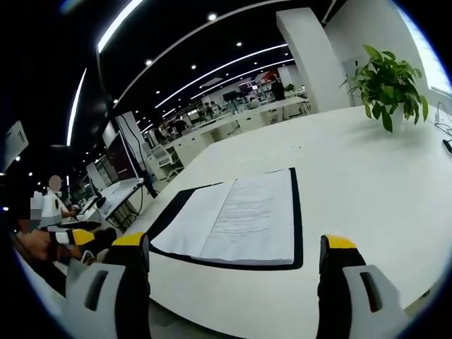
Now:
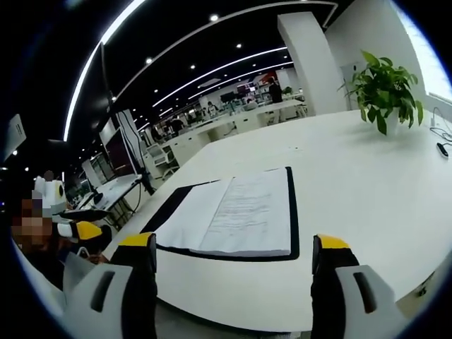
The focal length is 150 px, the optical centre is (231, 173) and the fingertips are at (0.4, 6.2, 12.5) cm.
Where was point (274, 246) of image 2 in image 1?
[277, 255]
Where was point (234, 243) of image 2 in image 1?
[236, 250]
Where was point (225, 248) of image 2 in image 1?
[226, 256]
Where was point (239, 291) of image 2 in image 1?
[240, 300]
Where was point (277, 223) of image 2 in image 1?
[280, 230]
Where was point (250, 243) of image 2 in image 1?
[252, 251]
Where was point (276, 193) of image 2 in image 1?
[279, 197]
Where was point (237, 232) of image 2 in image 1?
[239, 239]
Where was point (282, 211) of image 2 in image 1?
[285, 216]
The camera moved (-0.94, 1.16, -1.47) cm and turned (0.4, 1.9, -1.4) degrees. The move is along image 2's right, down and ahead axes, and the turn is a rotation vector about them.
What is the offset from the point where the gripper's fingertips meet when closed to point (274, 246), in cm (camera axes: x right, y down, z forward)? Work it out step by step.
Match in image 1: (277, 255)
Lens distortion: too large to triangulate
Depth by eye ≈ 22.5 cm
Right of the camera ≈ 7.3 cm
Down from the camera ≈ 12.5 cm
From the fingertips = (right, down, depth) − fingertips = (7.3, 12.5, 22.5) − (0.4, 6.2, 12.5) = (6.9, 6.3, 10.0) cm
Is that point where the fingertips would close? no
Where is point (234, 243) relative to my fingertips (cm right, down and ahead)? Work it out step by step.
Match in image 1: (236, 250)
Lens distortion: small
With the camera's turn undone = (236, 250) rotated by (-0.4, -1.9, 1.4) degrees = (229, 251)
Shift in y = 251 − 243 = 8 px, too small to triangulate
Depth by eye ≈ 26.6 cm
Right of the camera ≈ 0.6 cm
Down from the camera ≈ 13.5 cm
From the fingertips = (right, down, depth) − fingertips = (0.6, 13.5, 26.6) − (0.4, 6.2, 12.5) = (0.2, 7.3, 14.1) cm
Is that point where the fingertips would close? no
